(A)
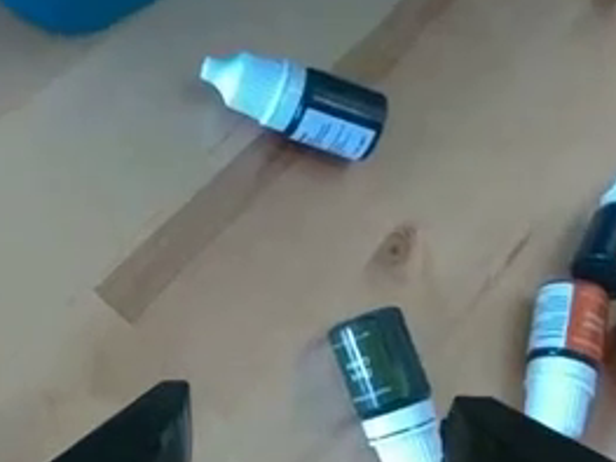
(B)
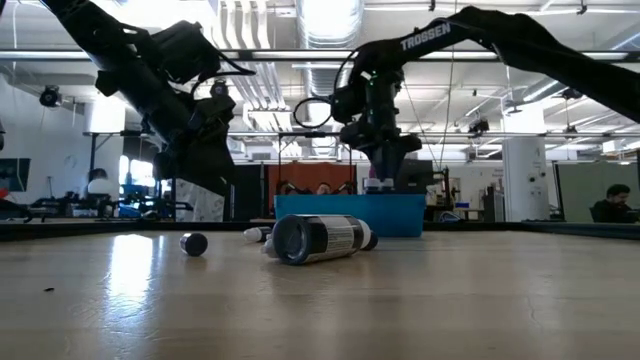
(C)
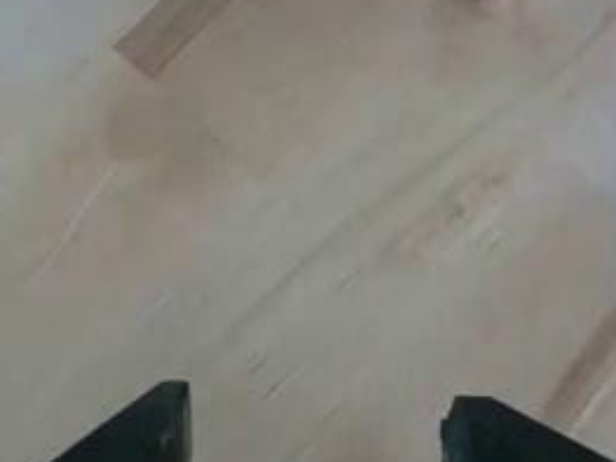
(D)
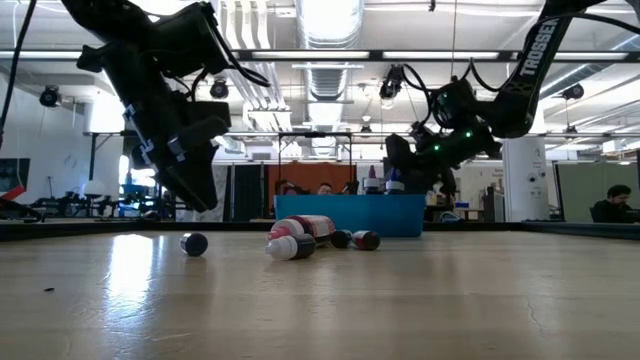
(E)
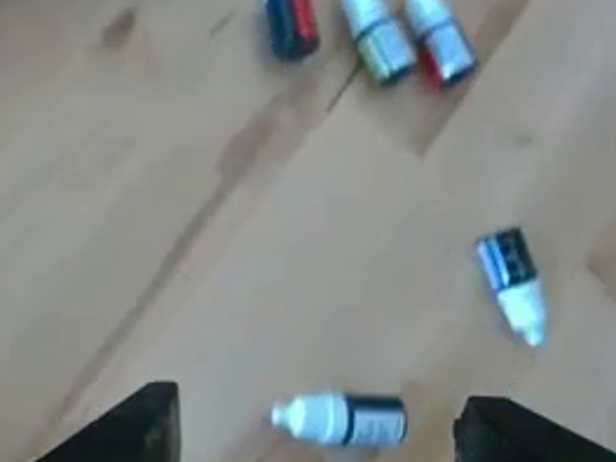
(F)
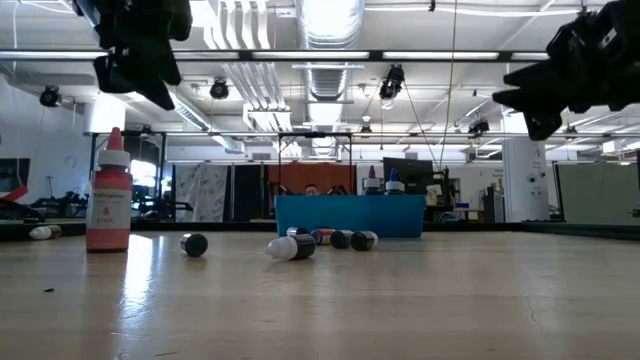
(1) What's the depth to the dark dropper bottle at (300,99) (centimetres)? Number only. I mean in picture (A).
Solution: 19.4
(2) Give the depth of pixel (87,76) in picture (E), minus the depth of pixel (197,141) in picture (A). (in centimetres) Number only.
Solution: 8.7
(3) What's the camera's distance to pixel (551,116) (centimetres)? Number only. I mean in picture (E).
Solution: 36.3
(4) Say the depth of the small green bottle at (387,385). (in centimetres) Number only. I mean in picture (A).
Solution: 17.6
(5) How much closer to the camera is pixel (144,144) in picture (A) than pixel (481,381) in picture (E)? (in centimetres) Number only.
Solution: 12.2
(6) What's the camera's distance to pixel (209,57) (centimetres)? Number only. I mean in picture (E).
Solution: 30.5
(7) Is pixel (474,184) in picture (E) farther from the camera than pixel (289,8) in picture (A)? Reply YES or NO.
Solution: YES
